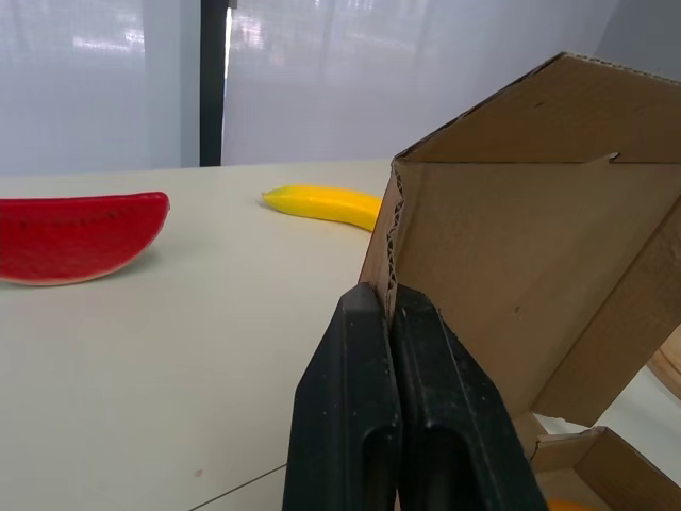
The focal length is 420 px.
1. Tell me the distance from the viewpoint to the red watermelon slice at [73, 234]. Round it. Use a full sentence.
The red watermelon slice at [73, 234] appears at a camera distance of 29 centimeters.
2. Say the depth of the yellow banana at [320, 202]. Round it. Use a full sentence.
The depth of the yellow banana at [320, 202] is 46 centimeters.
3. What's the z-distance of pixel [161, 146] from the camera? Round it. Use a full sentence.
In camera coordinates, pixel [161, 146] has a depth of 65 centimeters.
